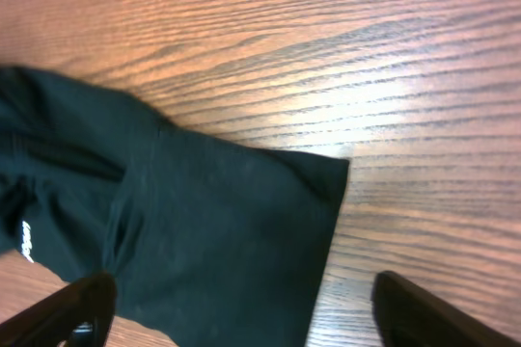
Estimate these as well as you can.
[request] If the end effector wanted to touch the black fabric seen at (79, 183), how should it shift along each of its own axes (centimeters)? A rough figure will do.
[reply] left: 13 centimeters, down: 4 centimeters, forward: 15 centimeters
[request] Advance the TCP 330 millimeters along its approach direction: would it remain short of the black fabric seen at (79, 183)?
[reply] nope
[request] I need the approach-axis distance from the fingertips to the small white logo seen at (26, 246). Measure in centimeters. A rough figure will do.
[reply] 16 centimeters
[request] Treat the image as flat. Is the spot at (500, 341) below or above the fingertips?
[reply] below
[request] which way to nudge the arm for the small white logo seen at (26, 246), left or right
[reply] left
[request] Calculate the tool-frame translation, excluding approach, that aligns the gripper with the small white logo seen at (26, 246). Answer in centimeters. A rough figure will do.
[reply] left: 20 centimeters, down: 11 centimeters
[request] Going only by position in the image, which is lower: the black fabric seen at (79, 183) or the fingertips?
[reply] the fingertips
